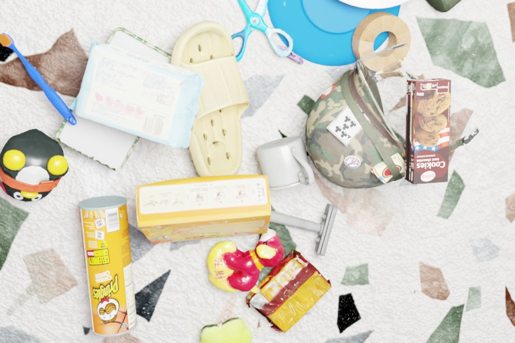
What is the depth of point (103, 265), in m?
0.960
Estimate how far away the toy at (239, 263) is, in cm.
104.2
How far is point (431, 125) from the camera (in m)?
0.831
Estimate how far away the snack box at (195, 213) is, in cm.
96.4
